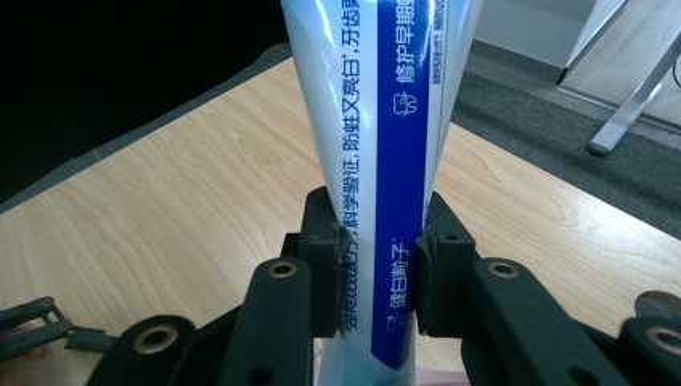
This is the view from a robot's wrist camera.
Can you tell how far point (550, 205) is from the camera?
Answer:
0.354 m.
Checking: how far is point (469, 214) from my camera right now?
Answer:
That's 0.353 m.
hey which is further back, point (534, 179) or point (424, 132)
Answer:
It's point (534, 179).
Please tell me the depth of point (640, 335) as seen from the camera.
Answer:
Maybe 0.055 m.
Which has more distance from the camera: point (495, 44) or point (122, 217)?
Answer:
Point (495, 44) is farther.
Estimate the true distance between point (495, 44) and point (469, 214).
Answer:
Straight line: 1.436 m.
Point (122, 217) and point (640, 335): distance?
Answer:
roughly 0.435 m
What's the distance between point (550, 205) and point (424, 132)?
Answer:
0.343 m
